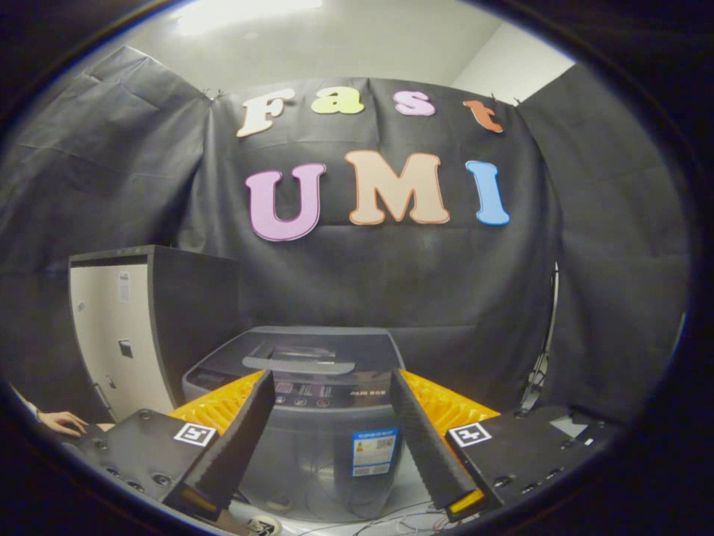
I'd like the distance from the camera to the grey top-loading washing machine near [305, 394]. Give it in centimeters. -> 31.7
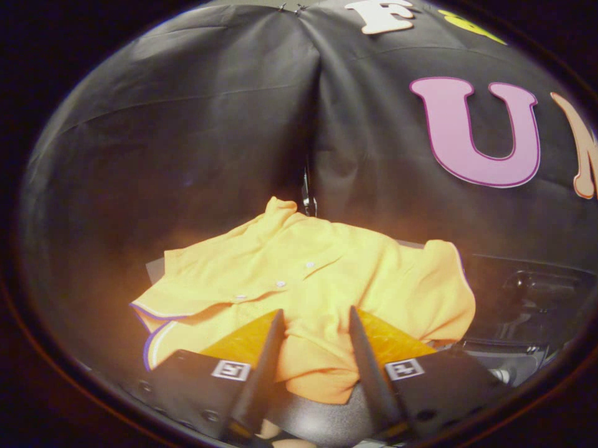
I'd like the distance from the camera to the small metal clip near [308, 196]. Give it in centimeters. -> 60.7
